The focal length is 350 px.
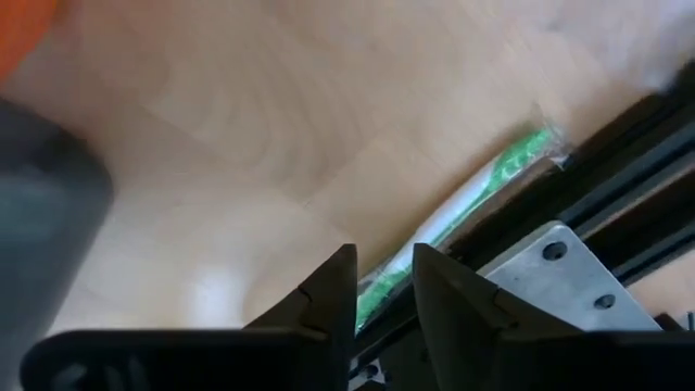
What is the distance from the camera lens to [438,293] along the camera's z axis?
0.269 ft

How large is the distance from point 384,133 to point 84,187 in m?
0.108

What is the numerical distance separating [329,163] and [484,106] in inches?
2.37

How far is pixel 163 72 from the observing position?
0.104 metres

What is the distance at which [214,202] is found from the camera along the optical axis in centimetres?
13.3

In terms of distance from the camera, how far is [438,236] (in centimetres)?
14.5

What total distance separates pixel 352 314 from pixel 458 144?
0.270 ft

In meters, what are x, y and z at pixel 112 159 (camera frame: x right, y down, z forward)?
(-0.080, -0.013, 0.117)

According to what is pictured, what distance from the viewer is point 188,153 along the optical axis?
0.393 feet

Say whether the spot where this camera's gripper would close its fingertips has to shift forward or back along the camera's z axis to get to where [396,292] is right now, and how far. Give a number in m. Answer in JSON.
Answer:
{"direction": "forward", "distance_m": 0.046}

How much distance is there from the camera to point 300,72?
109 millimetres

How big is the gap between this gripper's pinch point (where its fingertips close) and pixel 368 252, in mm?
53

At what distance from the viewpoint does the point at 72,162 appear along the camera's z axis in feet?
0.381

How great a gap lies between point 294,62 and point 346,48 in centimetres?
1.7

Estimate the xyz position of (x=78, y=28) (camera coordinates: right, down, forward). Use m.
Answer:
(-0.073, -0.045, 0.094)

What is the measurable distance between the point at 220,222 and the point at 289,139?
4.6 cm

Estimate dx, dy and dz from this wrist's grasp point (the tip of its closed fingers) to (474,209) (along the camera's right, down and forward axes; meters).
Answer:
(0.040, -0.014, 0.032)

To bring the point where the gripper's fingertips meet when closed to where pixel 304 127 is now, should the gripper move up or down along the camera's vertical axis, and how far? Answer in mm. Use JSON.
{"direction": "up", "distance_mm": 42}

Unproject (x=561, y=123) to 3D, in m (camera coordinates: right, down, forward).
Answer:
(0.083, -0.029, 0.135)

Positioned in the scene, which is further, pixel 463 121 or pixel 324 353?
pixel 463 121

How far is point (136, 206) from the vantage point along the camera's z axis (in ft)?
0.425

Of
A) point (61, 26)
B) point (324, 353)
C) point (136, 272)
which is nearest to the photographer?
point (324, 353)

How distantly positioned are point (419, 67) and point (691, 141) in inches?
3.94

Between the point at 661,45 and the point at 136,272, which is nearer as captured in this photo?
the point at 661,45

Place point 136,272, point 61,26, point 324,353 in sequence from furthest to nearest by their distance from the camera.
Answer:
point 136,272
point 61,26
point 324,353

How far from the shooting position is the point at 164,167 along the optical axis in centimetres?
12.2

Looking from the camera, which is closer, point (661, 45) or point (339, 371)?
point (339, 371)
